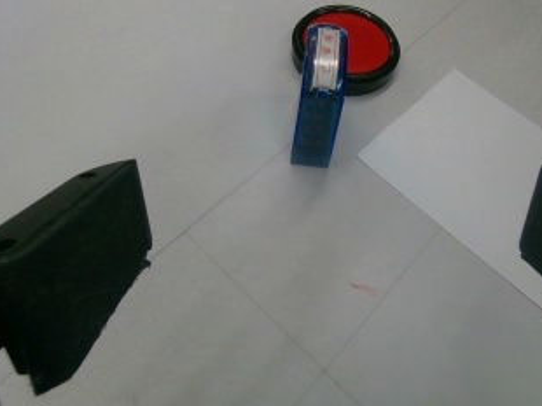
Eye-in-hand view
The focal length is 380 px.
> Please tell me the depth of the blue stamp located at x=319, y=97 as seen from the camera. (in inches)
6.5
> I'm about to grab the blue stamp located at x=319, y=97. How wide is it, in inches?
0.8
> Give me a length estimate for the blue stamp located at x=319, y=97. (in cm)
6.9
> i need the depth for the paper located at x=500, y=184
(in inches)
8.6
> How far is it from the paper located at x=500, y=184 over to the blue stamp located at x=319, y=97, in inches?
4.9
